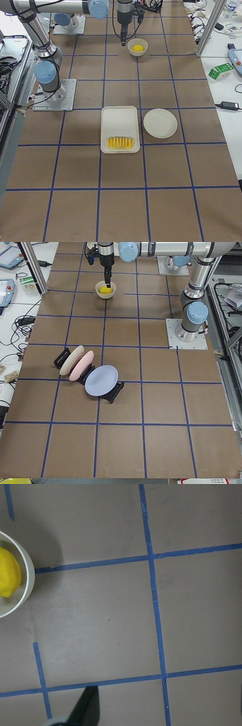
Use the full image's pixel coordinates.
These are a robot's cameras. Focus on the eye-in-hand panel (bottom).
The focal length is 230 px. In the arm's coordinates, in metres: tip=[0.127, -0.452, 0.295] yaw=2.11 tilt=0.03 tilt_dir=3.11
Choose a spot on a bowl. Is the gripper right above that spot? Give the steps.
Bowl: at (26, 590)
Going straight down, the gripper lands at: (156, 623)
Offset right in the picture ≈ -0.211 m
Offset up in the picture ≈ 0.069 m
Picture right, in the arm's axes = (cos(yaw), sin(yaw)) = (cos(2.11), sin(2.11)) = (-0.513, 0.858)
Picture up, in the arm's axes = (-sin(yaw), cos(yaw)) = (-0.858, -0.513)
Move = offset right × picture right + offset up × picture up = -0.211 × (-0.513, 0.858) + 0.069 × (-0.858, -0.513) = (0.049, -0.216) m
Goal = tip + move = (0.127, -0.452) + (0.049, -0.216) = (0.176, -0.668) m
Distance to move = √(0.049² + (-0.216)²) = 0.221 m
Lined up (within 0.02 m)? 0.221 ≥ 0.02, so no
